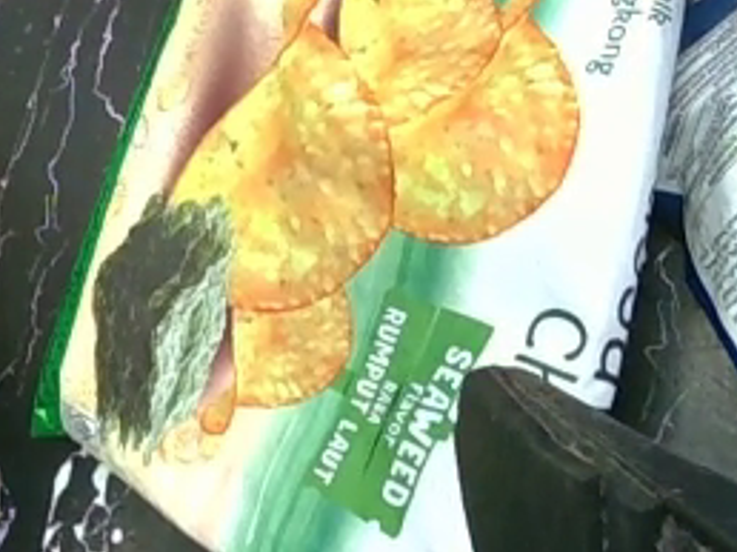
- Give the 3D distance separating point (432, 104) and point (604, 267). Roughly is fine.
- ~5 cm
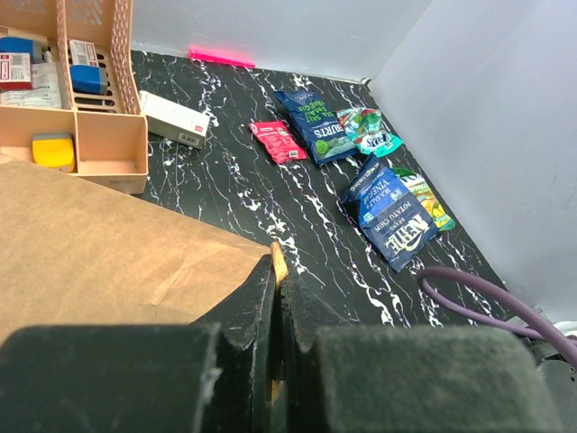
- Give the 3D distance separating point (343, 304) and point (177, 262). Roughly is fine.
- ~37 cm
